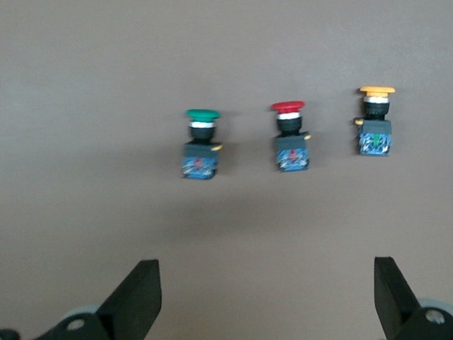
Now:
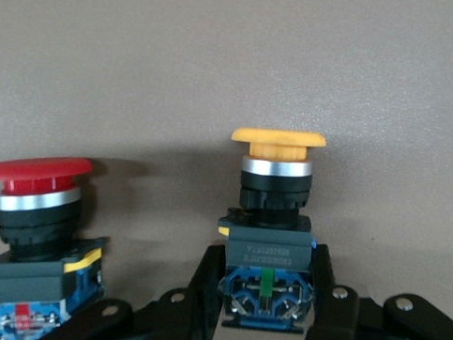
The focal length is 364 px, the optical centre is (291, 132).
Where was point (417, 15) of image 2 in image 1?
[423, 34]
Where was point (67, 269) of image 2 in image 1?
[305, 138]
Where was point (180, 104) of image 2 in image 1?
[331, 77]
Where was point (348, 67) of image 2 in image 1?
[396, 57]
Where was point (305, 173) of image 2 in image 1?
[387, 101]
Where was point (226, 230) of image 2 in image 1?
[361, 122]
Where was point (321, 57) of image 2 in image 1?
[385, 54]
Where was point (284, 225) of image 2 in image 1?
[378, 118]
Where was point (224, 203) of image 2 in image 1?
[350, 115]
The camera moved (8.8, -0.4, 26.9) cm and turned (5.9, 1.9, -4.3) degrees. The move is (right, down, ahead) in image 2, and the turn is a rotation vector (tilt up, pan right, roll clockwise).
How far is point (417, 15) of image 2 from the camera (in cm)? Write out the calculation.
Same point in image 1: (423, 34)
Lens distortion: small
With the camera's turn undone = (423, 34) rotated by (-5.9, -1.9, 4.3) degrees = (412, 83)
Parallax in y = 83 − 15 = 68 px
Pixels from centre = 83 − 132 = -49 px
Depth = (focal length × move down − pixels from centre × move ahead) / parallax = (364 × (-0.4) − (-49) × 26.9) / 68 = (-145.6 − (-1318.1)) / 68 = 1172.5 / 68 = 17.2 cm
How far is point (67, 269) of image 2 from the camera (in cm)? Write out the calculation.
Same point in image 1: (305, 138)
Lens distortion: small
With the camera's turn undone = (305, 138) rotated by (-5.9, -1.9, 4.3) degrees = (291, 176)
Parallax in x = 291 − 67 = 224 px
Pixels from centre = 291 − 291 = 0 px
Depth = (focal length × move right − pixels from centre × move ahead) / parallax = (364 × 8.8 − 0 × 26.9) / 224 = (3203.2 − 0) / 224 = 3203.2 / 224 = 14.3 cm
